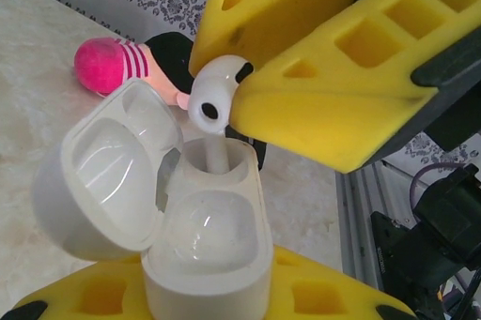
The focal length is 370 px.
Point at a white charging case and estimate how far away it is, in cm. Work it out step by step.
Location: (209, 262)
Opposite edges: (75, 126), (268, 297)
Size in the image = √((268 − 75)² + (297 − 126)²) = 258 px
Physical size ≈ 4.3 cm
Distance from the camera = focal length × physical size / size in the image = 370 × 4.3 / 258 = 6.2 cm
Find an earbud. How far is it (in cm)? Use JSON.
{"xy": [216, 94], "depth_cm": 8.1}
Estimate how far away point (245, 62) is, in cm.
8.8
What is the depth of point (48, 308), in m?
0.062
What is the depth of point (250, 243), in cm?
6.2
